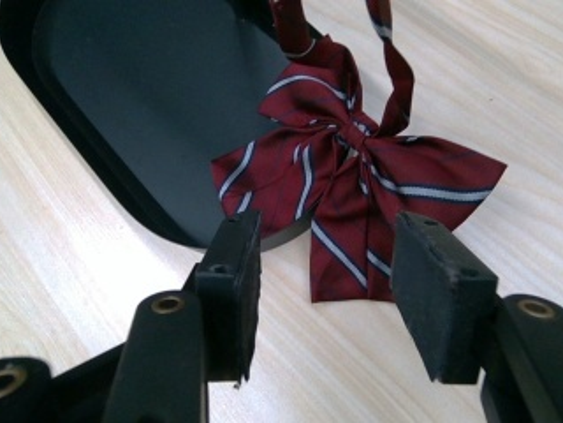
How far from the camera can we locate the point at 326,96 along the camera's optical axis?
20.0cm

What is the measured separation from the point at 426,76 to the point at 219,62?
141mm

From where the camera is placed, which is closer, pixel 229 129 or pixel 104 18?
pixel 229 129

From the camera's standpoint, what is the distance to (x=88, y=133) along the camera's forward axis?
273 millimetres

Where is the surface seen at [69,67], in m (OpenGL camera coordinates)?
(-0.160, 0.109, -0.291)

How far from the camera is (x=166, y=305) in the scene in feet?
0.232

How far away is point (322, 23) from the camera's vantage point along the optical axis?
265 mm

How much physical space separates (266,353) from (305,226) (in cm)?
7.4

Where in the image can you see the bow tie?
(358, 177)

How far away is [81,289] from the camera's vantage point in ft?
0.799

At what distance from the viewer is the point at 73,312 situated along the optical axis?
9.46 inches

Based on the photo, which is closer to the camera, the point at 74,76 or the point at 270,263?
the point at 270,263

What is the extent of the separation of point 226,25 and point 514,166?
214mm

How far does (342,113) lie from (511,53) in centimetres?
13.2

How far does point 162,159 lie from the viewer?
25.7cm

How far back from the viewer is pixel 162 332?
0.063m

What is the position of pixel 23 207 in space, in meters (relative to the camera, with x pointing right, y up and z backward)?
(-0.179, 0.003, -0.268)

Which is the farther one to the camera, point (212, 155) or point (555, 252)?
point (212, 155)
